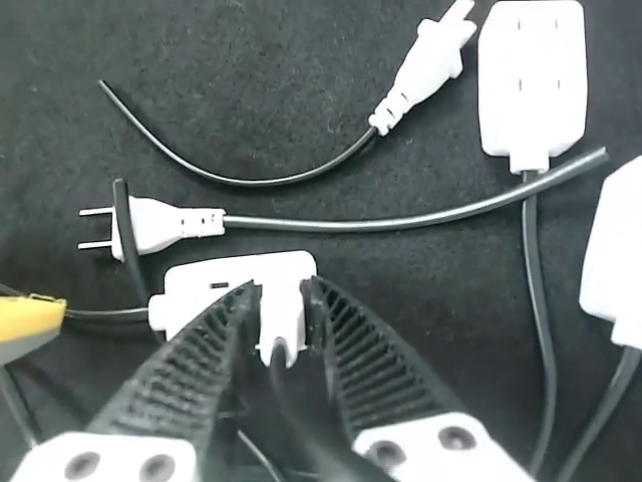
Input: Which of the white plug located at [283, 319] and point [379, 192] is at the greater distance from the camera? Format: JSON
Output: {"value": "point [379, 192]"}
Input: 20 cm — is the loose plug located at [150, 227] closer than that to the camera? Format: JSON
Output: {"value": true}
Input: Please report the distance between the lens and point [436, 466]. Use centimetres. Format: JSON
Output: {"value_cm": 7.3}
